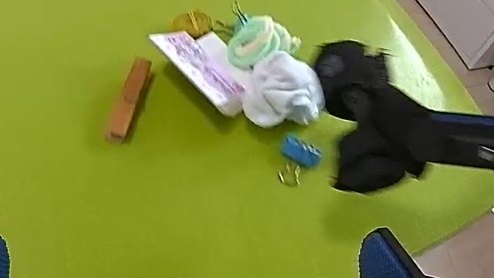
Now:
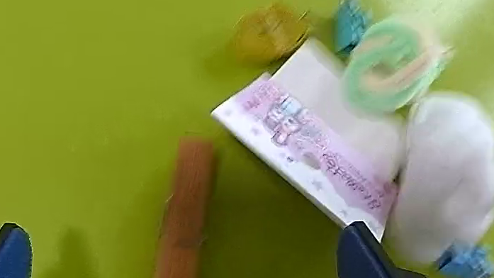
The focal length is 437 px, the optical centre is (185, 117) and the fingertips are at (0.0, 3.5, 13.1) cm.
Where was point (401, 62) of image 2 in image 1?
[256, 37]
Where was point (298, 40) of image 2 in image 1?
[207, 28]
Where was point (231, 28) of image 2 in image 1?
[171, 19]
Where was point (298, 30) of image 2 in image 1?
[209, 23]
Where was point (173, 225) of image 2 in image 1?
[125, 91]
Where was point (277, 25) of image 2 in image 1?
[196, 19]
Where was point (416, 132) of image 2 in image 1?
[261, 69]
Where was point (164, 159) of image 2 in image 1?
[124, 69]
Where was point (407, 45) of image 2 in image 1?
[260, 28]
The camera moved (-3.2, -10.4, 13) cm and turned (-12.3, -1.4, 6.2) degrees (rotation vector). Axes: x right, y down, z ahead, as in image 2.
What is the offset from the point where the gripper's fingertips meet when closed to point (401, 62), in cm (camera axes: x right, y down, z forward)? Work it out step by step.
Same point in image 1: (256, 37)
Lens distortion: too large to triangulate
Estimated depth ≈ 14.7 cm
Right of the camera ≈ 8.0 cm
Down from the camera ≈ -2.1 cm
Offset = (right, down, depth) − fingertips = (8.0, -2.1, 14.7) − (0.0, 3.5, 13.1) = (8.0, -5.6, 1.6) cm
Between the fingers? no
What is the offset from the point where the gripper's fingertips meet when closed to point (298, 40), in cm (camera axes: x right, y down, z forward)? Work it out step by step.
Same point in image 1: (207, 28)
Lens distortion: small
Without the rotation = (207, 28) rotated by (12.3, 1.4, -6.2) degrees = (204, -79)
Parallax in y = -79 − 40 = -119 px
Pixels from centre = -79 − 117 = -196 px
Depth = (focal length × move down − pixels from centre × move ahead) ÷ parallax = (437 × (-10.4) − (-196) × 13) ÷ (-119) = (-4544.8 − (-2548)) ÷ (-119) = -1996.8 ÷ (-119) = 16.8 cm
Right of the camera ≈ 4.5 cm
Down from the camera ≈ -3.0 cm
Offset = (right, down, depth) − fingertips = (4.5, -3.0, 16.8) − (0.0, 3.5, 13.1) = (4.5, -6.5, 3.7) cm
Between the fingers? no
